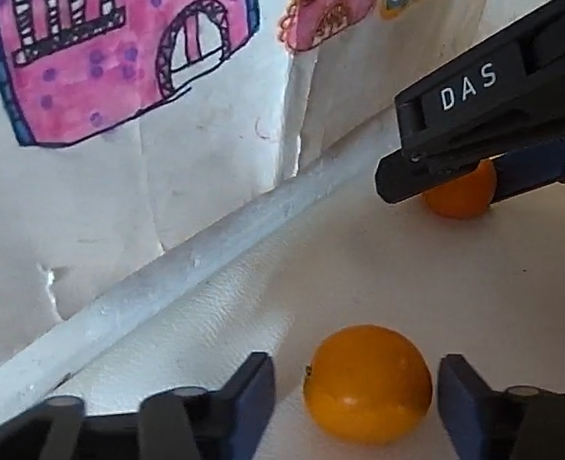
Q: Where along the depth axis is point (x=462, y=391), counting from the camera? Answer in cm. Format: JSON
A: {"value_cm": 10.6}
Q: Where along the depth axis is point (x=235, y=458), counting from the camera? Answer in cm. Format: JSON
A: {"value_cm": 9.8}
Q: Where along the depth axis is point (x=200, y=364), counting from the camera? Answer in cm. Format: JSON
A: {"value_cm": 17.5}
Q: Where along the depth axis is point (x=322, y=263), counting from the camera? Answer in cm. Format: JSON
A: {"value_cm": 21.5}
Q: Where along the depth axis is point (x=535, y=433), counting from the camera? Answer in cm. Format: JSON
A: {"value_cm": 8.0}
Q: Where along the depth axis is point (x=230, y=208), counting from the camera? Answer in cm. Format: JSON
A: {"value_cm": 17.7}
